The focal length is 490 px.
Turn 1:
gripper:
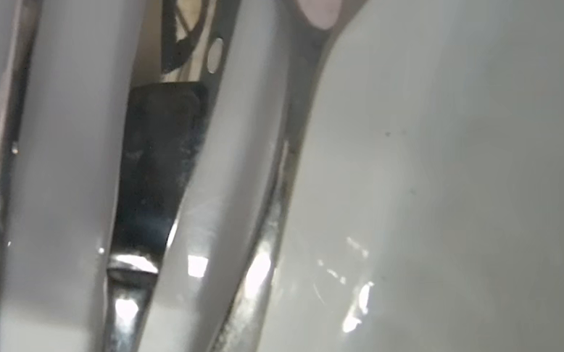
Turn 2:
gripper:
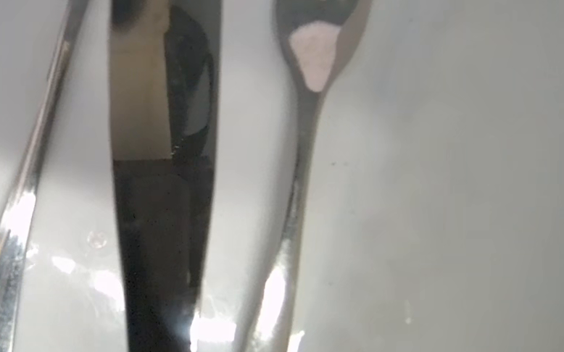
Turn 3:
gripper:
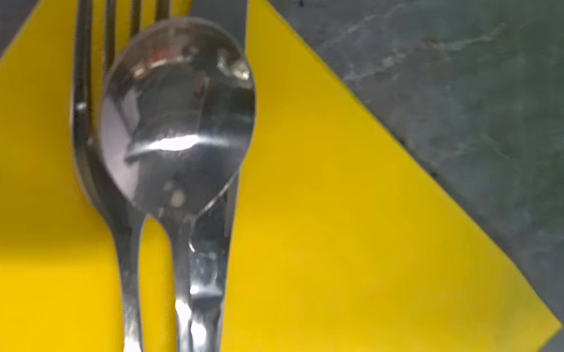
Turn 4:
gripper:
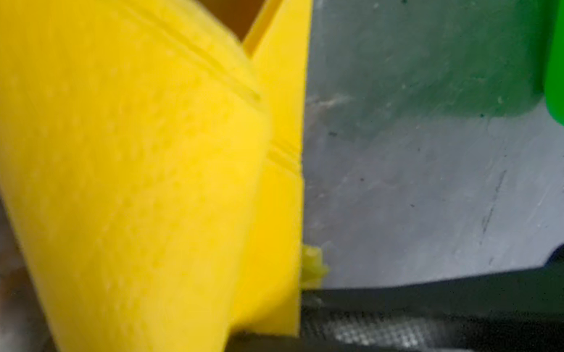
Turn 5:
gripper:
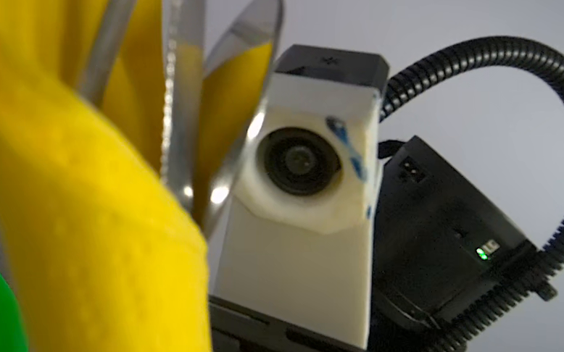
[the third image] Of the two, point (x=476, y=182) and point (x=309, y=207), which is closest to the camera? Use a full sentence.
Between point (x=476, y=182) and point (x=309, y=207), the lens is nearest to point (x=309, y=207).
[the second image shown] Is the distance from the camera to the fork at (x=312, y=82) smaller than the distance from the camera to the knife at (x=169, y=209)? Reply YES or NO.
NO
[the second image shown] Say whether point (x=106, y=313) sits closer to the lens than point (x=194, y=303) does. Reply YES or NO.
NO
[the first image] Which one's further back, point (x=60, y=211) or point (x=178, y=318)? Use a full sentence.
When point (x=60, y=211) and point (x=178, y=318) are compared by camera distance, the farther is point (x=178, y=318).
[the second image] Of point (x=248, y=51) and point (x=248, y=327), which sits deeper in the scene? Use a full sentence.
Comparing how far point (x=248, y=51) and point (x=248, y=327) are from the camera, the farther is point (x=248, y=327).
